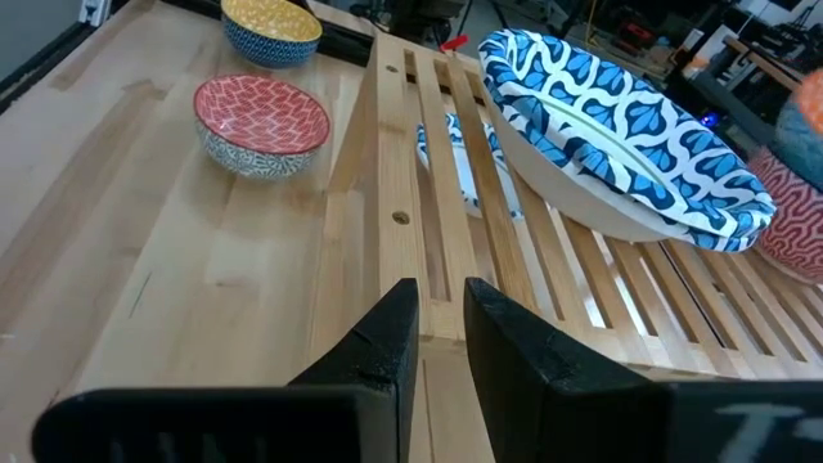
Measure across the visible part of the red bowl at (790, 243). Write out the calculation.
Physical size ≈ 7.4 cm
Edges: (784, 164), (794, 277)
Size in the image = sqrt((794 - 784)^2 + (277 - 164)^2) = 113 px
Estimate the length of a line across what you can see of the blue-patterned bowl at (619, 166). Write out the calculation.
Physical size ≈ 15.7 cm
Edges: (481, 65), (750, 245)
Size in the image = sqrt((750 - 481)^2 + (245 - 65)^2) = 324 px
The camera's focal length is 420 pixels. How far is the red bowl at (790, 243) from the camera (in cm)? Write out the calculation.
Distance from the camera = focal length * physical size / size in the image = 420 * 7.4 / 113 = 27.5 cm
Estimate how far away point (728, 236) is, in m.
0.180
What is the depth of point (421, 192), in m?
0.230
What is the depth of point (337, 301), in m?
0.341
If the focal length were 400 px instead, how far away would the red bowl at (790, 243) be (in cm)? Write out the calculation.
Distance from the camera = focal length * physical size / size in the image = 400 * 7.4 / 113 = 26.2 cm
